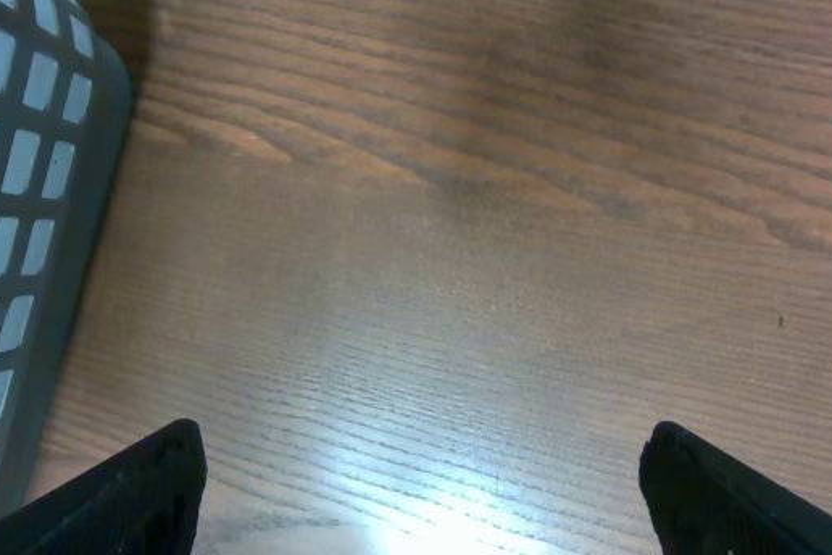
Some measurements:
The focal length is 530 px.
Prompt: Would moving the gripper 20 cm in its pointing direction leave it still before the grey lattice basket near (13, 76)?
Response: No.

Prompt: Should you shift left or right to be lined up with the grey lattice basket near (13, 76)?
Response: left

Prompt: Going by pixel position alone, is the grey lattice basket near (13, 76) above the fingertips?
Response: Yes.

